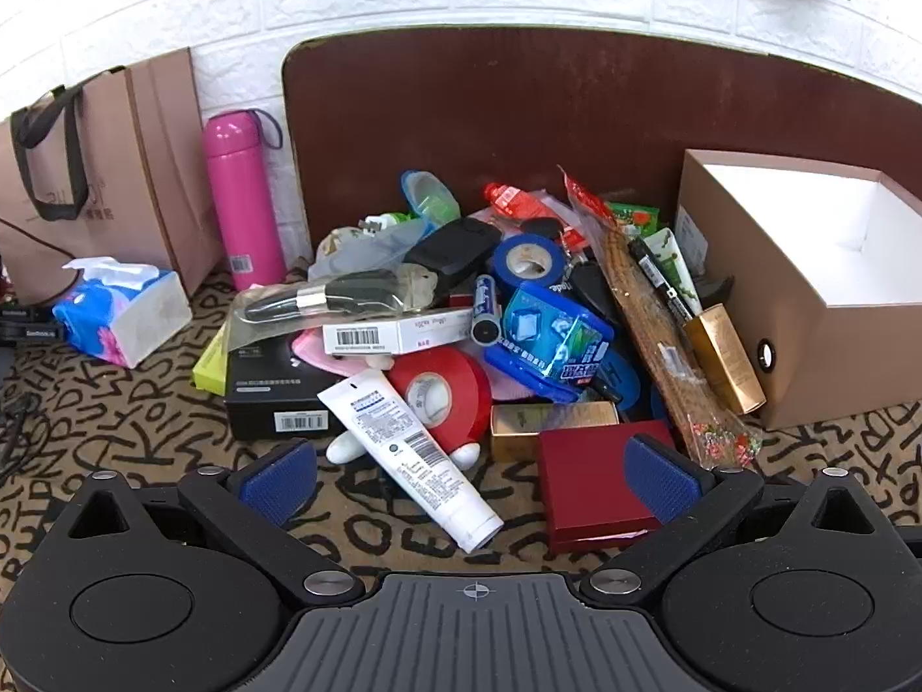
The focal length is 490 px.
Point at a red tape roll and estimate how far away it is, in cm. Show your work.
Position in the image: (443, 397)
Edge pixels: (416, 414), (479, 366)
Span in the image = √((479 − 416)² + (414 − 366)²) = 79 px
Physical span ≈ 5.1 cm
Distance = focal length × physical span / span in the image = 490 × 5.1 / 79 = 31.6 cm
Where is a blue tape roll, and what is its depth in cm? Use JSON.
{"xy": [528, 261], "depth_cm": 37.9}
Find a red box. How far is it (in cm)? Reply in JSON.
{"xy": [590, 485], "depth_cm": 25.1}
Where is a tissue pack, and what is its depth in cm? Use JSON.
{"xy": [120, 312], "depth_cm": 35.7}
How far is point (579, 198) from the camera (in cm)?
38.2
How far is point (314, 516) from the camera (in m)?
0.267
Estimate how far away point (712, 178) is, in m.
0.378
